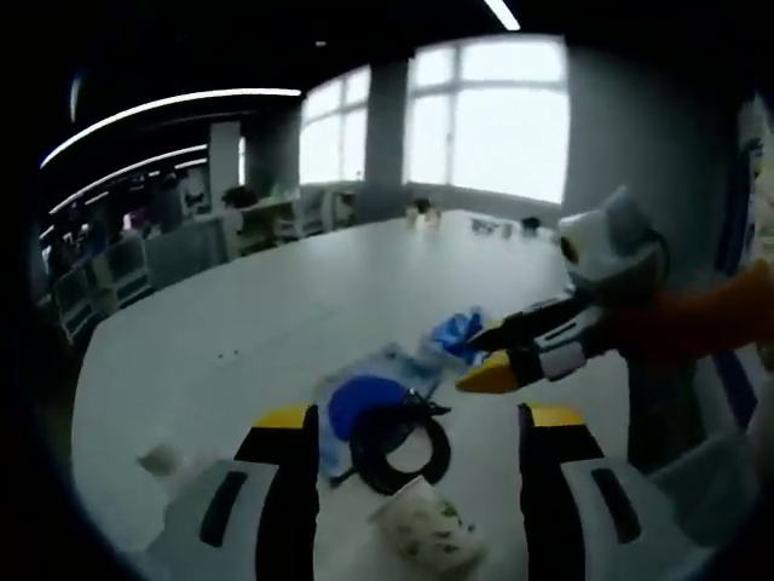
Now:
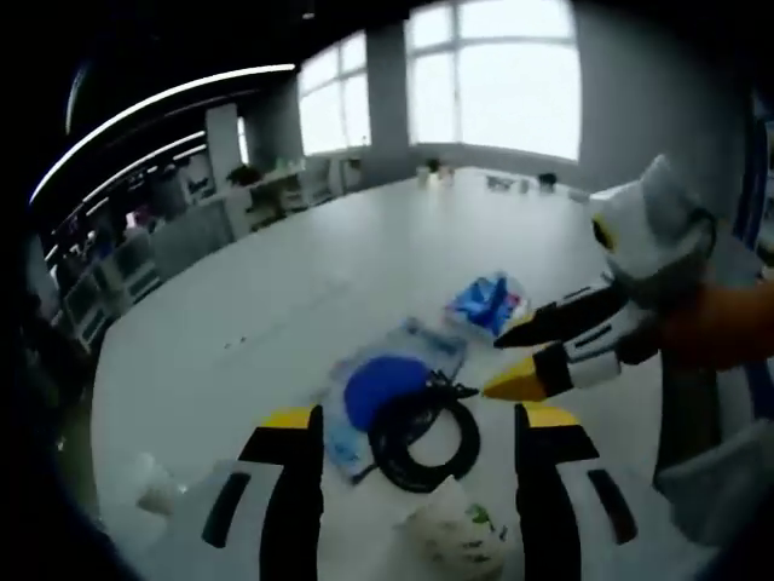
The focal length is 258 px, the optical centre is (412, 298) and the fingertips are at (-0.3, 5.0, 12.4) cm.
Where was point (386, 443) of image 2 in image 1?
[364, 451]
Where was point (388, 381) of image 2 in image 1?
[368, 398]
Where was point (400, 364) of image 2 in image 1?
[379, 384]
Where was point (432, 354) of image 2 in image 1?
[409, 377]
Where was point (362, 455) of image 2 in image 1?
[342, 460]
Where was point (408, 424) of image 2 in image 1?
[385, 435]
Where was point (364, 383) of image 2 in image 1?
[346, 398]
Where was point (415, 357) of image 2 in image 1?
[393, 379]
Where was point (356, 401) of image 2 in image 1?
[338, 413]
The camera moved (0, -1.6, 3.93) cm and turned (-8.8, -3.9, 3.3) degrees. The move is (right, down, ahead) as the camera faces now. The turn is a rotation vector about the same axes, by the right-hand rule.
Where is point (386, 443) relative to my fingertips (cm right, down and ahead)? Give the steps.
Match in image 1: (364, 451)
Lens distortion: too large to triangulate
Depth ≈ 21.8 cm
Right of the camera ≈ -2.5 cm
Down from the camera ≈ 13.9 cm
Offset = (right, down, depth) − fingertips = (-2.5, 13.9, 21.8) − (-0.3, 5.0, 12.4) = (-2.2, 8.9, 9.4) cm
Between the fingers? no
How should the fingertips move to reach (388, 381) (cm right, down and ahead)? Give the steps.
Match in image 1: (368, 398)
Lens distortion: too large to triangulate
Depth ≈ 28.6 cm
Right of the camera ≈ -2.7 cm
Down from the camera ≈ 9.6 cm
Offset = (right, down, depth) − fingertips = (-2.7, 9.6, 28.6) − (-0.3, 5.0, 12.4) = (-2.4, 4.6, 16.2) cm
Between the fingers? no
